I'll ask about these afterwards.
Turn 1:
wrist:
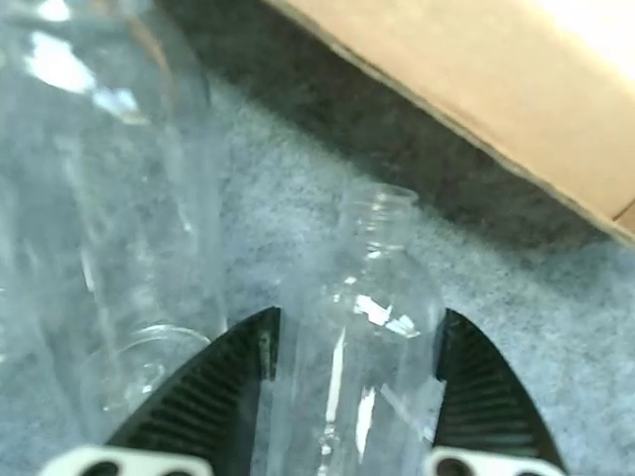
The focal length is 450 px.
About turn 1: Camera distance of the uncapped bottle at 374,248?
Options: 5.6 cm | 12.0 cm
12.0 cm
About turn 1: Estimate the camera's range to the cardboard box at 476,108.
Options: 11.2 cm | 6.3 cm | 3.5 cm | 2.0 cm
11.2 cm
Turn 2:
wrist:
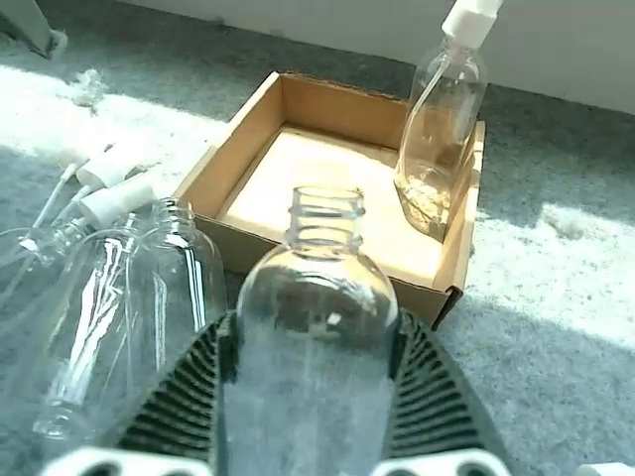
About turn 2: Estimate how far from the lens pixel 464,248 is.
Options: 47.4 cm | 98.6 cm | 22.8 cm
22.8 cm
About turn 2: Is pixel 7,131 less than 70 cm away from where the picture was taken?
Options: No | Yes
Yes
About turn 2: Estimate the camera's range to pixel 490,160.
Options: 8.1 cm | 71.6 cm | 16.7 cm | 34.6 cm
34.6 cm
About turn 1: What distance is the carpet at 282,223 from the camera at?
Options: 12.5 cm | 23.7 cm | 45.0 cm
12.5 cm
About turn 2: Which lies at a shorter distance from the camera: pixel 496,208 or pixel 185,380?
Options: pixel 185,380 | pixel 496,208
pixel 185,380
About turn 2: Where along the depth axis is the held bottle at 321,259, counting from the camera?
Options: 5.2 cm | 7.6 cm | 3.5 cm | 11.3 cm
11.3 cm
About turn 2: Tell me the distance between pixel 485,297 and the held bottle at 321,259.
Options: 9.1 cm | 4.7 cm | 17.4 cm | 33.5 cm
17.4 cm
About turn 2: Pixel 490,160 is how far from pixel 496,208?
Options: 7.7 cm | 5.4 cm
5.4 cm
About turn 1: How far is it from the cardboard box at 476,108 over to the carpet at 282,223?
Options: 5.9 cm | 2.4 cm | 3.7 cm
5.9 cm
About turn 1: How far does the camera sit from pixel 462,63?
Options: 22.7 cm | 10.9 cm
10.9 cm
